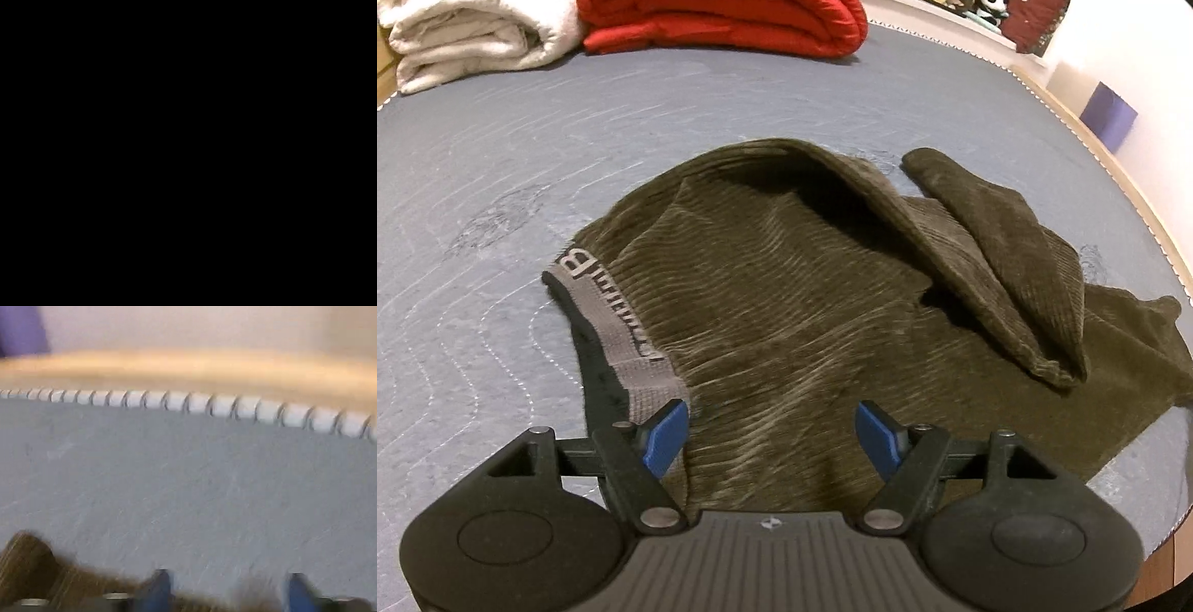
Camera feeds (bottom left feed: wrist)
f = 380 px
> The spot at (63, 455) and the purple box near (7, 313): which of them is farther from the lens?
the purple box near (7, 313)
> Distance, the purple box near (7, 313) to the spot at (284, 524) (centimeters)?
approximately 107.8 centimeters
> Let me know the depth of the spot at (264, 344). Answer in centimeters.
approximately 89.0 centimeters
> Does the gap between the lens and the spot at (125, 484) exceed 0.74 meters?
no
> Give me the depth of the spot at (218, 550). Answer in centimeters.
approximately 29.5 centimeters
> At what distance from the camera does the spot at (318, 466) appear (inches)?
approximately 14.1 inches
